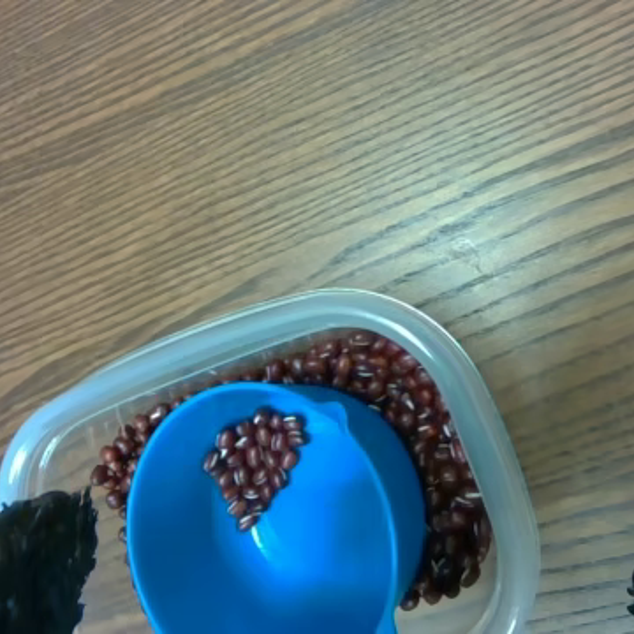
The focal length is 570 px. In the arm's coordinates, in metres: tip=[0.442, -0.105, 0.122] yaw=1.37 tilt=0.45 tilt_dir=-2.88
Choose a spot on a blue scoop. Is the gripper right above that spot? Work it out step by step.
Blue scoop: pixel (316, 573)
Spot straight below the gripper: (433, 419)
Gap right in the image ≈ -0.040 m
Gap up in the image ≈ -0.057 m
Image right, in the arm's axes = (cos(yaw), sin(yaw)) = (cos(1.37), sin(1.37)) = (0.199, 0.980)
Image up, in the arm's axes = (-sin(yaw), cos(yaw)) = (-0.980, 0.199)
Move = gap right × image right + gap up × image up = -0.040 × (0.199, 0.980) + (-0.057) × (-0.980, 0.199) = (0.048, -0.051) m
Goal = tip + move = (0.442, -0.105) + (0.048, -0.051) = (0.490, -0.156) m
Distance to move = √(0.048² + (-0.051)²) = 0.070 m
Lined up (within 0.02 m)? 0.070 ≥ 0.02, so no
